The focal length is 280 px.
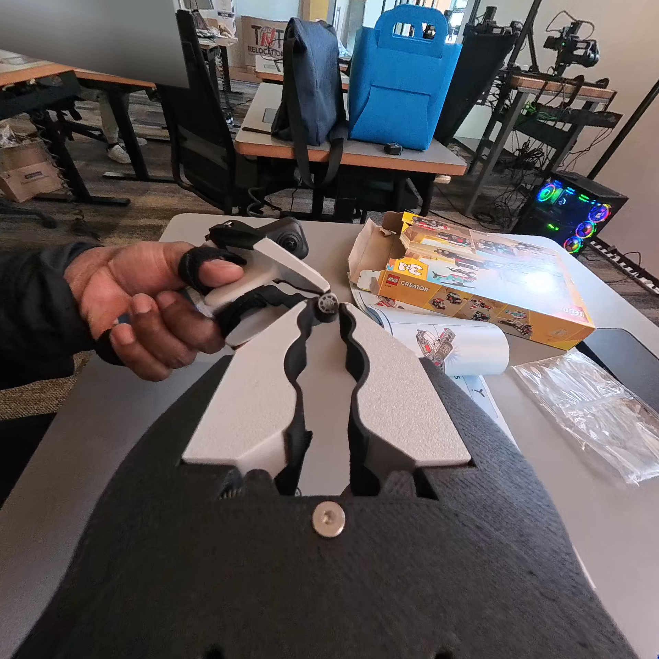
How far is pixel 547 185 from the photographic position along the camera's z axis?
2.072 metres

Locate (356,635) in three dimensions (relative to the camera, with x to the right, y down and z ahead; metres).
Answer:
(0.004, 0.043, 0.039)

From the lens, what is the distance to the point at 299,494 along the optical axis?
218 mm

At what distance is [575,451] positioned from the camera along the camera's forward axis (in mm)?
270

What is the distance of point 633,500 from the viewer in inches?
9.63

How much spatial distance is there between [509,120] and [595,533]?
2.676 metres

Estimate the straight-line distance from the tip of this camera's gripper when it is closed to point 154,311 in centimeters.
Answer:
12.1

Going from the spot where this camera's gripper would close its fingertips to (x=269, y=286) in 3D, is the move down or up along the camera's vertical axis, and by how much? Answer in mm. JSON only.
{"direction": "up", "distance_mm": 19}

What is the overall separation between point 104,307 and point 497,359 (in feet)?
1.120

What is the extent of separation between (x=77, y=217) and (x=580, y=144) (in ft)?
12.608

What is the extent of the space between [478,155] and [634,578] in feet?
11.132

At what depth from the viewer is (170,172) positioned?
8.010 ft

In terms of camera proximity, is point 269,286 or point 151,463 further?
point 269,286

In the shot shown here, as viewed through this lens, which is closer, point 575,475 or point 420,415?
point 420,415

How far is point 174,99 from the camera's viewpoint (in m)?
1.176

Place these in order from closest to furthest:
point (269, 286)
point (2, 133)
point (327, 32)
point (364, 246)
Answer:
point (269, 286) < point (364, 246) < point (327, 32) < point (2, 133)

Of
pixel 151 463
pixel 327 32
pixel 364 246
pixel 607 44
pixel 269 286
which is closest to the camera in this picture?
pixel 151 463

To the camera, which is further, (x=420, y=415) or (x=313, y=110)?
(x=313, y=110)

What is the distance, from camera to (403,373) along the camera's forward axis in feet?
0.294

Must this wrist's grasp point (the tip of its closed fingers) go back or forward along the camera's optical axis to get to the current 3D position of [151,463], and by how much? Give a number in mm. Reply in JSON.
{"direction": "back", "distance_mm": 90}

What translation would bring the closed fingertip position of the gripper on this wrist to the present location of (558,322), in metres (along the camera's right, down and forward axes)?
(0.284, 0.006, 0.187)

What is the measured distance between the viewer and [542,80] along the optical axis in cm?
185.2

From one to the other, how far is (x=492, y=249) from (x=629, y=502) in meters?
0.337

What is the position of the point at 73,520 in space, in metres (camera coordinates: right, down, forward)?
(-0.179, 0.133, 0.193)

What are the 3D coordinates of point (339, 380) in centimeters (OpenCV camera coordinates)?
(1.1, 5.4, 29.4)

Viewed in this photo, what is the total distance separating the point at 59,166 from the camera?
65.76 inches

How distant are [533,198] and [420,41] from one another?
1990 mm
